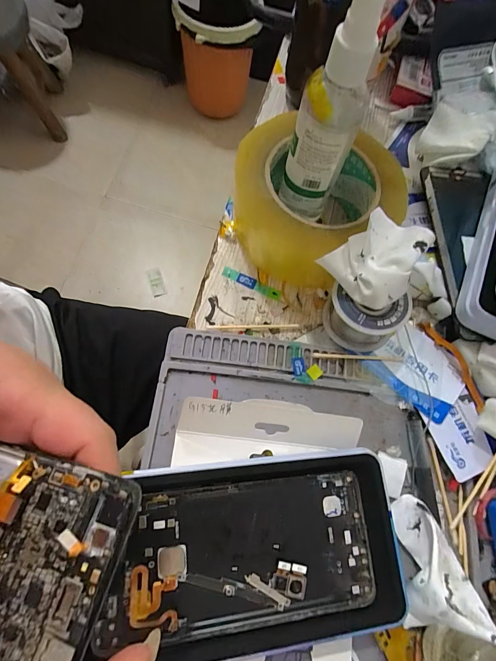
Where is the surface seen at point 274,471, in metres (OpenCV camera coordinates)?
(0.016, 0.085, 0.191)

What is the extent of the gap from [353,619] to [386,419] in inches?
4.76

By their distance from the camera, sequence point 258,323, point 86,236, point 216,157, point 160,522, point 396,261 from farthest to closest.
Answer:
point 216,157
point 86,236
point 258,323
point 396,261
point 160,522

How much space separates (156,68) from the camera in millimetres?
1288

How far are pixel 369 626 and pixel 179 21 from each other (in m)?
1.359

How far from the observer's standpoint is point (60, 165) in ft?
3.825

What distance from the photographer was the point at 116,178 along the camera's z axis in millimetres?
1182

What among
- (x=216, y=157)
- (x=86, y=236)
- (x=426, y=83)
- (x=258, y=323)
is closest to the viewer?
(x=258, y=323)

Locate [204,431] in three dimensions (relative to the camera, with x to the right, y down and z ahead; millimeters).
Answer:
(-27, 66, 206)

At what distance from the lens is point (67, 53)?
1138 mm

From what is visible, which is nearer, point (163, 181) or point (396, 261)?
point (396, 261)

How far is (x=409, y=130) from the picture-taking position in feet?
1.114

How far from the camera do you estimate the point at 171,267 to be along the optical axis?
3.547 ft

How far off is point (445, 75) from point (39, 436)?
444mm

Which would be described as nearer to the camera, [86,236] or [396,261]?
[396,261]

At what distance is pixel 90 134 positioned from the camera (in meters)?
1.236

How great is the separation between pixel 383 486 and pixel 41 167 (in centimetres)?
137.3

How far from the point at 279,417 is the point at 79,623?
5.28 inches

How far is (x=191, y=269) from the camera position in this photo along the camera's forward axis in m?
1.083

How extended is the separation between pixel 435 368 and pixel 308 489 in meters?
0.132

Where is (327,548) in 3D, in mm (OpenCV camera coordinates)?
(48, 132, 186)

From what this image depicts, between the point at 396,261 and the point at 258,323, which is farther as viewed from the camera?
the point at 258,323

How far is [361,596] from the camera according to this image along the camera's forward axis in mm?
177
